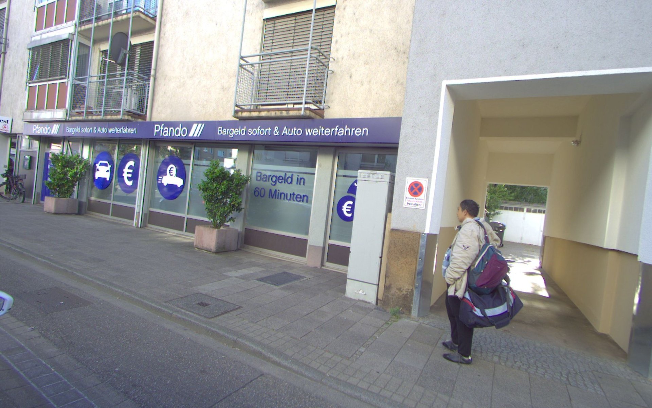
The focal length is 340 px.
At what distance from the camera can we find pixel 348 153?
6.78m

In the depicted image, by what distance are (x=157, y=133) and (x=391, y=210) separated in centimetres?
683

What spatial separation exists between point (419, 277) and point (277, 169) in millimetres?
4163

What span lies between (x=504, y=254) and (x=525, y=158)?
11650 mm

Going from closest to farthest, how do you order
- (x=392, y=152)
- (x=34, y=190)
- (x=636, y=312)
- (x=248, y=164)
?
1. (x=636, y=312)
2. (x=392, y=152)
3. (x=248, y=164)
4. (x=34, y=190)

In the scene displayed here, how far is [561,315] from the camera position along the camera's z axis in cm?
572

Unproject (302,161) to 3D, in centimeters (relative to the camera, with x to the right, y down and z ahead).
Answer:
(-77, -154, 1036)

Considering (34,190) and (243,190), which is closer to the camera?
(243,190)

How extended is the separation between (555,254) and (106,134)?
13809 millimetres

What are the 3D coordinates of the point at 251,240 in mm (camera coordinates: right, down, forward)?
(-1790, 607, 7863)

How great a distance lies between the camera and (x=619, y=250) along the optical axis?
4770 mm

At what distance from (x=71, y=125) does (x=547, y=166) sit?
16.6m

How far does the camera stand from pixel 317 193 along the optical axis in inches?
274

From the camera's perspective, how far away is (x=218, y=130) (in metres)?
7.74

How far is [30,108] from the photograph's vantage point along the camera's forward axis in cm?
1199

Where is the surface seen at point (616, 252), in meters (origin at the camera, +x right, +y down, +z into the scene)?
(4.21, 0.55, 4.88)

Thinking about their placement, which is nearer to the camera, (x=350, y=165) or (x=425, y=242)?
(x=425, y=242)

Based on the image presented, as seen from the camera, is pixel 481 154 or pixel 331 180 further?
pixel 481 154

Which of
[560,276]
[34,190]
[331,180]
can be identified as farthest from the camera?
[34,190]

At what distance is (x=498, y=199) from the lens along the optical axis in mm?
26180

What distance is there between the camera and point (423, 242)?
4.51 m

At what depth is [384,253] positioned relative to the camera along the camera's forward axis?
4.83m

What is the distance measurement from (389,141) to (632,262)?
374 centimetres
